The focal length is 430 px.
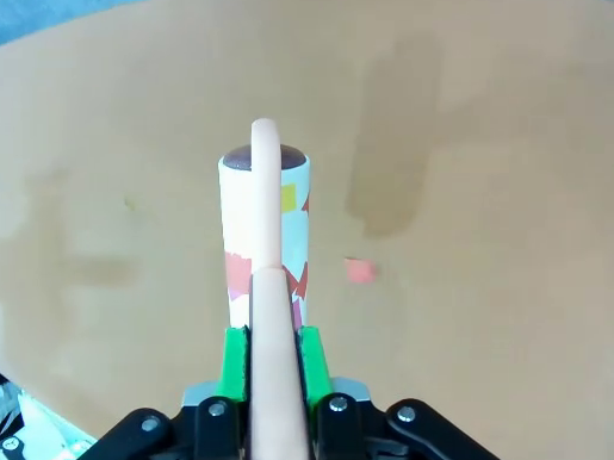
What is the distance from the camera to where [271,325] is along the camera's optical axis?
0.459 feet

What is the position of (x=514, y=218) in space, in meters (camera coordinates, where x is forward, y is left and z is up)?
(0.286, -0.149, 0.010)

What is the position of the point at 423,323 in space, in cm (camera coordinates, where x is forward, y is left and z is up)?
(32.5, -9.2, -7.2)

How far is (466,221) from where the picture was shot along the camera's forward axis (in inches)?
11.86

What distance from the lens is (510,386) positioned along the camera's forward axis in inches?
11.81

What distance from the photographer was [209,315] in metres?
0.412

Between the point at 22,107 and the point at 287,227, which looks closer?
the point at 287,227

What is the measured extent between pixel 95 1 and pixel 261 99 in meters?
1.697

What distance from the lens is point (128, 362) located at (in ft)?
1.569

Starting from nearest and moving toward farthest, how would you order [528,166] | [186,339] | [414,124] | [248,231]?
[248,231]
[528,166]
[414,124]
[186,339]

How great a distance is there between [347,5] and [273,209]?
0.743 feet

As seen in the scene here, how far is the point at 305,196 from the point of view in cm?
19.4

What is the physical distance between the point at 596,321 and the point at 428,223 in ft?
0.498

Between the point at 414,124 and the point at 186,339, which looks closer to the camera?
the point at 414,124

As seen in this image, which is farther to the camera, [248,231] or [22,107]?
[22,107]

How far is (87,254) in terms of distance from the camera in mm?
479

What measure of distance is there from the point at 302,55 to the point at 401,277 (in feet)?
0.636

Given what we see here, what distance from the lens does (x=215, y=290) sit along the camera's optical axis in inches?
15.92

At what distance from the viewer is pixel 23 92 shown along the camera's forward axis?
0.499 metres

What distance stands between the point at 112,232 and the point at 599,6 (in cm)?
51.3

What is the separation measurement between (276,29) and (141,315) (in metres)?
0.332

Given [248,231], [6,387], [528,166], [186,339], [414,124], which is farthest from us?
[6,387]

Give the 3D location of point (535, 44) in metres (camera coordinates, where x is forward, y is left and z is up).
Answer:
(0.257, -0.163, 0.133)
